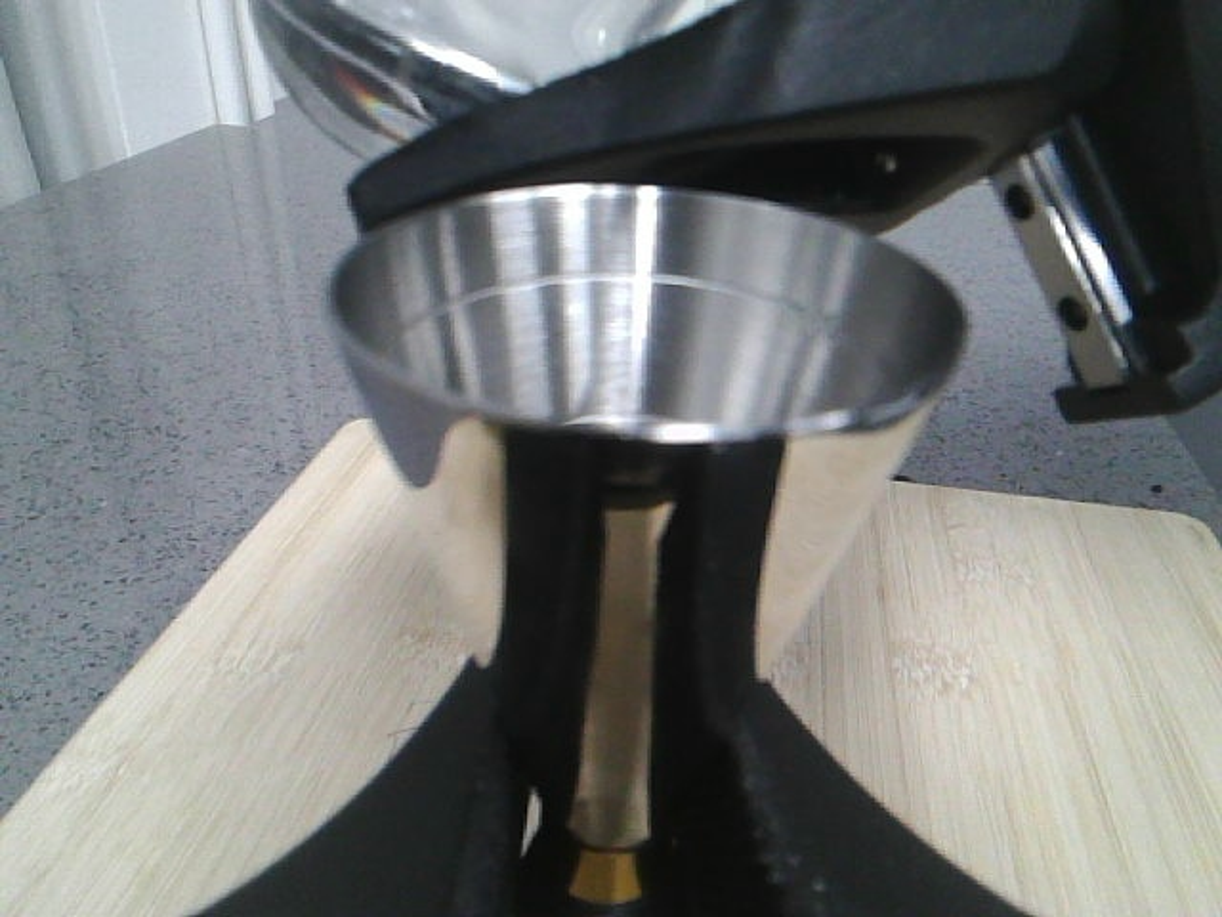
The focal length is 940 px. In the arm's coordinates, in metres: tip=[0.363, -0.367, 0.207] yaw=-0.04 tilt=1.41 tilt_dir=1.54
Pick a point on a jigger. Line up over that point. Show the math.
Jigger: at (638, 362)
Going straight down, the gripper lands at: (608, 688)
Gap right in the image ≈ 0.004 m
Gap up in the image ≈ 0.005 m
Image right, in the arm's axes = (cos(yaw), sin(yaw)) = (cos(-0.04), sin(-0.04)) = (0.999, -0.040)
Image up, in the arm's axes = (-sin(yaw), cos(yaw)) = (0.040, 0.999)
Move = gap right × image right + gap up × image up = 0.004 × (0.999, -0.040) + 0.005 × (0.040, 0.999) = (0.004, 0.005) m
Target = tip + move = (0.363, -0.367) + (0.004, 0.005) = (0.367, -0.362) m
Length of the move = √(0.004² + 0.005²) = 0.006 m
Lined up before the move (within 0.02 m)? 0.006 < 0.02, so yes
